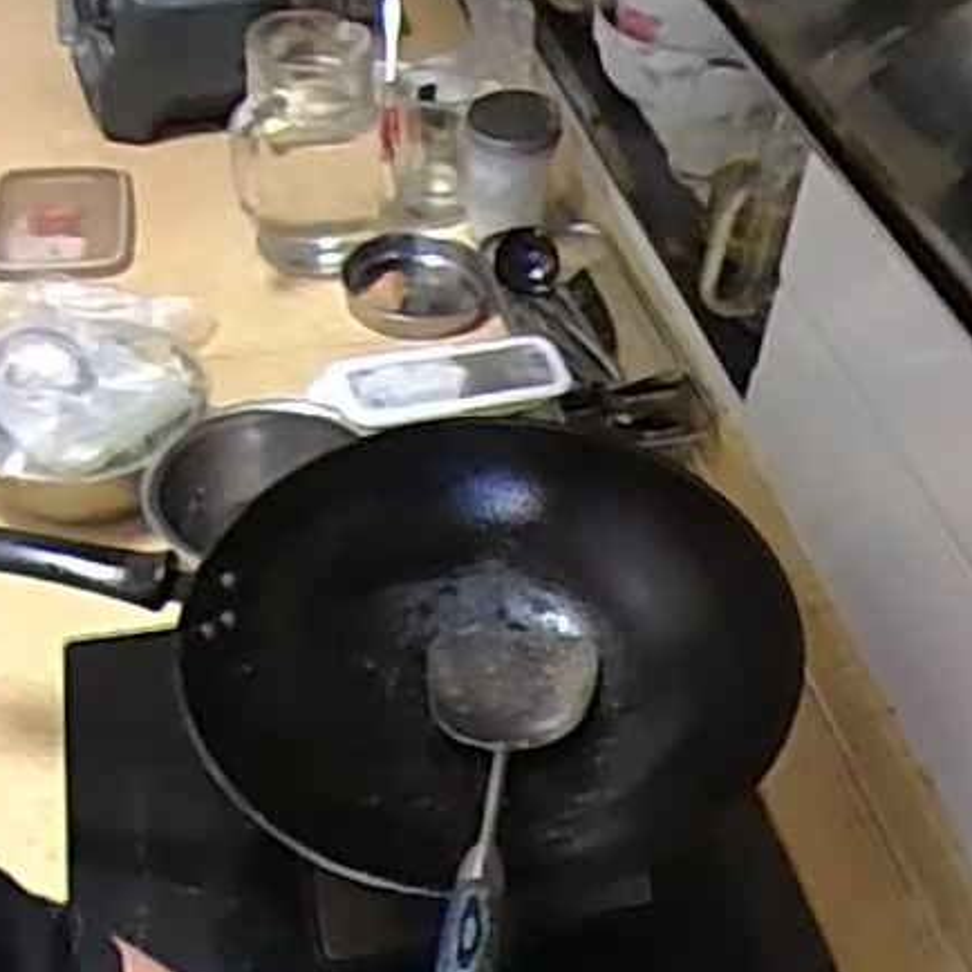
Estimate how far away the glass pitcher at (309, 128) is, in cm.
121.4
